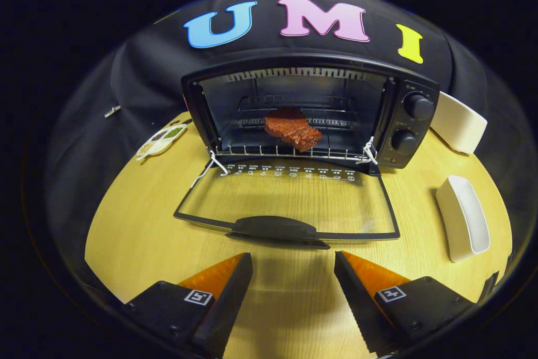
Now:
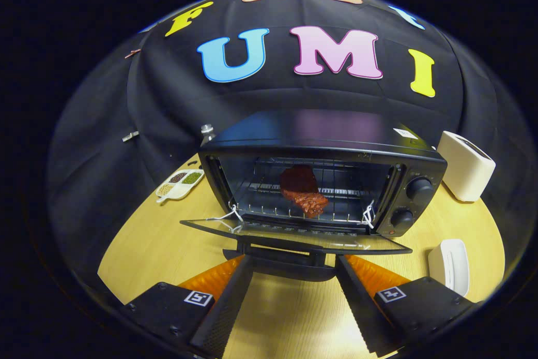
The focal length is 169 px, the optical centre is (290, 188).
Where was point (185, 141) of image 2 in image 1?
[167, 106]
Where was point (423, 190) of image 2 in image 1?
[421, 102]
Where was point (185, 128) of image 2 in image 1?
[168, 93]
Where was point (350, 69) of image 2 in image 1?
[337, 32]
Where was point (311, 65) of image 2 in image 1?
[298, 28]
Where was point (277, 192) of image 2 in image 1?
[264, 127]
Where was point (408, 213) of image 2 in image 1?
[409, 134]
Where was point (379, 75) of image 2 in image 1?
[366, 39]
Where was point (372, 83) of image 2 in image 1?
[360, 46]
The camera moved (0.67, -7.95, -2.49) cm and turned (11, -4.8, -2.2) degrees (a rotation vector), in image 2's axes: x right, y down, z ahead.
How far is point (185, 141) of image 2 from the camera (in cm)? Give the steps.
Match in image 1: (167, 106)
Lens distortion: too large to triangulate
Depth: about 67.4 cm
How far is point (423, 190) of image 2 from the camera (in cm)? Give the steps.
Match in image 1: (421, 102)
Lens distortion: too large to triangulate
Depth: about 15.1 cm
